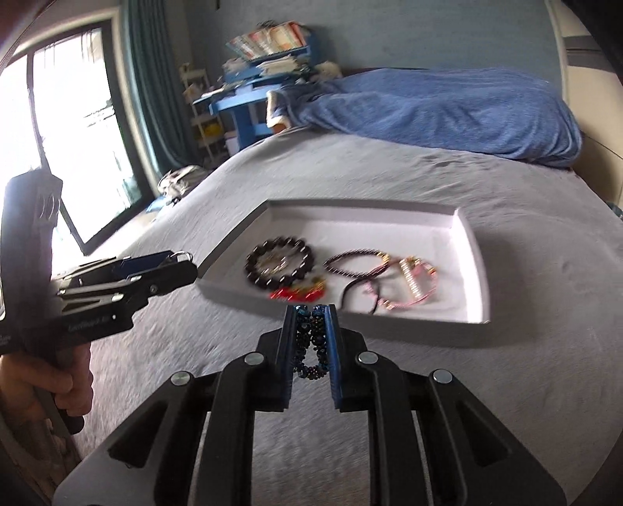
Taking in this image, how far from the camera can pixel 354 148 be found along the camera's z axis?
0.69 meters

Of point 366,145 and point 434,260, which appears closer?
point 434,260

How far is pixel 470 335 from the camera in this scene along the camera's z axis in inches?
6.02

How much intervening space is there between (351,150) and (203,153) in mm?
1767

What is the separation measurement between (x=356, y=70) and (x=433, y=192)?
57.47 inches

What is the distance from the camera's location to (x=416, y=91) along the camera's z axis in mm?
788

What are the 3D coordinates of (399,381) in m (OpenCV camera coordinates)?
(0.027, 0.037, 0.061)

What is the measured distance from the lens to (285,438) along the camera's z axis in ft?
0.44

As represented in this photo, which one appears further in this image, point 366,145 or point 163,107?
point 163,107

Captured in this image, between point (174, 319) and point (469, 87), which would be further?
point (469, 87)

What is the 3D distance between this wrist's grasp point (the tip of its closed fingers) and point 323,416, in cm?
8.4

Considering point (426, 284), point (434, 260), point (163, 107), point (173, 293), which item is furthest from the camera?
point (163, 107)

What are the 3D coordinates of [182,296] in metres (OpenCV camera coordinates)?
(-0.162, 0.052, 0.276)

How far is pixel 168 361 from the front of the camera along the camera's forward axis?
0.20 metres

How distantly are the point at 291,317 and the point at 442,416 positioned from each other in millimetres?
74

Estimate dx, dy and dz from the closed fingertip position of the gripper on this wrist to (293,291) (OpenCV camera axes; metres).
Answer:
(-0.017, 0.000, 0.114)

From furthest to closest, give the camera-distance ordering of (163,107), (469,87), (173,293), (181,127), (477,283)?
(181,127), (163,107), (469,87), (173,293), (477,283)

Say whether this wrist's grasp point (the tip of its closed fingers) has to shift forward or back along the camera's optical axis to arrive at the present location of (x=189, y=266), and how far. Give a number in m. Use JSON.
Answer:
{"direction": "forward", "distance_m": 0.030}

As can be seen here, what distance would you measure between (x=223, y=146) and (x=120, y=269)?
86.39 inches

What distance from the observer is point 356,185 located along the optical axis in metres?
0.46

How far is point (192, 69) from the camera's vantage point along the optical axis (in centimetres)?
151.1

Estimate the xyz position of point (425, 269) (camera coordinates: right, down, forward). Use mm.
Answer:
(127, 15, 240)

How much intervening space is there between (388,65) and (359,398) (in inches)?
71.47

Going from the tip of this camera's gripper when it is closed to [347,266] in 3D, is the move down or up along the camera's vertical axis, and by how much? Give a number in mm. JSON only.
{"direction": "up", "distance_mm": 25}

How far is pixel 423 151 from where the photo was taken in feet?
2.13

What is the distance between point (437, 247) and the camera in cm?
26.8

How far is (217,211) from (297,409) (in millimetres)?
398
